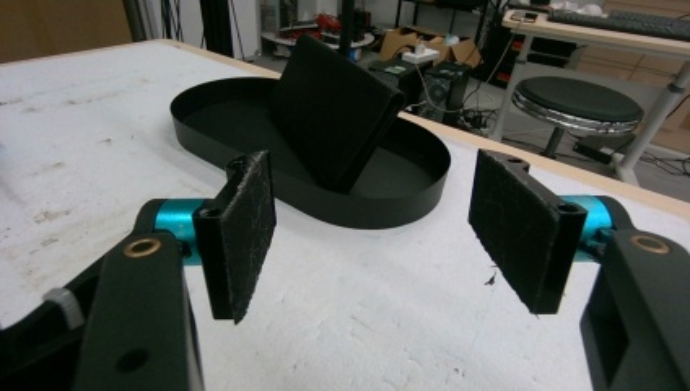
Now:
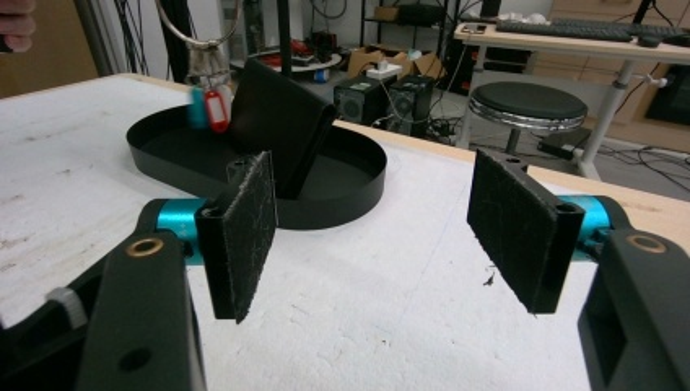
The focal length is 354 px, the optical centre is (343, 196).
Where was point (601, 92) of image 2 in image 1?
[653, 94]
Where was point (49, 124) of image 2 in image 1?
[89, 88]
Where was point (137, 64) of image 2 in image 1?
[172, 30]
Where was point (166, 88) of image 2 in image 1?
[206, 58]
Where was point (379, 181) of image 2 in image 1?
[442, 181]
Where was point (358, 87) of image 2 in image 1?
[393, 70]
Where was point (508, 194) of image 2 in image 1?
on the gripper
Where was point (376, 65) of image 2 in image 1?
[413, 49]
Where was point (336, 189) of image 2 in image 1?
[390, 185]
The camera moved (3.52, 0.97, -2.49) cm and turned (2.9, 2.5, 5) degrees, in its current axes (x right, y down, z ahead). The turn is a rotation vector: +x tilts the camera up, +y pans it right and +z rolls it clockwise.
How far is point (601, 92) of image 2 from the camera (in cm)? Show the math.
Match in image 1: (653, 94)
Lens distortion: small
With the camera's turn undone = (653, 94) rotated by (-2.9, -2.5, -5) degrees = (614, 92)
Parallax in x = 614 − 601 = 13 px
Pixels from centre = 614 − 343 = 271 px
Depth = (focal length × move right − pixels from centre × move ahead) ÷ parallax = (354 × 3.52 − 271 × (-2.49)) ÷ 13 = (1246.08 − (-674.79)) ÷ 13 = 1920.87 ÷ 13 = 147.8 cm
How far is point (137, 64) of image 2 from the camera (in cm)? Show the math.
Match in image 1: (172, 30)
Lens distortion: small
With the camera's turn undone = (172, 30) rotated by (-2.9, -2.5, -5) degrees = (143, 64)
Parallax in x = 143 − 137 = 6 px, too small to triangulate
Depth ≈ 120.7 cm
